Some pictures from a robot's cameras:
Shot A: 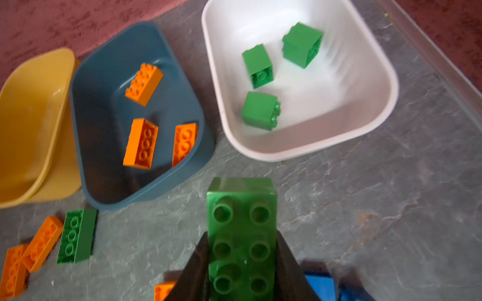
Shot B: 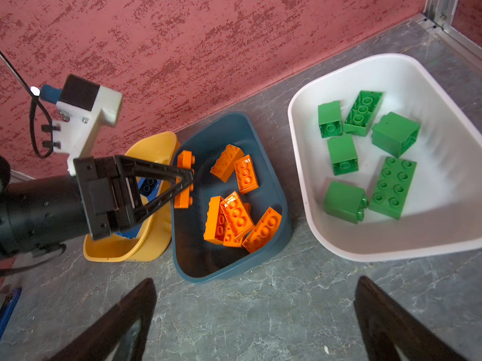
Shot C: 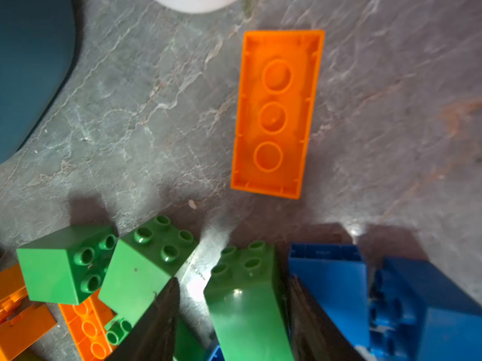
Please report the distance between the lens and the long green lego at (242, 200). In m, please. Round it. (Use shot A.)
Roughly 0.07 m from the viewpoint.

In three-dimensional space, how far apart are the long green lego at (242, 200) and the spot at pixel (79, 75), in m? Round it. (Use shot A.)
0.34 m

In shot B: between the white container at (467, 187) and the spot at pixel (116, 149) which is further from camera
Farther: the spot at pixel (116, 149)

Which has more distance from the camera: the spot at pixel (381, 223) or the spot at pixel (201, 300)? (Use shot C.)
Probably the spot at pixel (201, 300).

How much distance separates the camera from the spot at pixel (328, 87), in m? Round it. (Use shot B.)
I'd estimate 0.30 m.

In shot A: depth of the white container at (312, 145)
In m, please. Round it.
Around 0.15 m.

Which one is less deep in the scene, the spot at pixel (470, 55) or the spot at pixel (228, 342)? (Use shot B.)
The spot at pixel (228, 342) is in front.

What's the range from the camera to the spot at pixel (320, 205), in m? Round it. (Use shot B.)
About 0.27 m.

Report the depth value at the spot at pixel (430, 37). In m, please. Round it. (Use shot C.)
About 0.08 m from the camera.

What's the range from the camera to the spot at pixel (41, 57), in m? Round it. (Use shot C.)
Looks like 0.09 m.

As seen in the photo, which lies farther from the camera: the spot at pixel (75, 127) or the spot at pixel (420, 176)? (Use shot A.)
The more distant is the spot at pixel (75, 127).

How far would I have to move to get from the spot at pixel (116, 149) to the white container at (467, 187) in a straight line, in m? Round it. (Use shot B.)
It's about 0.76 m.

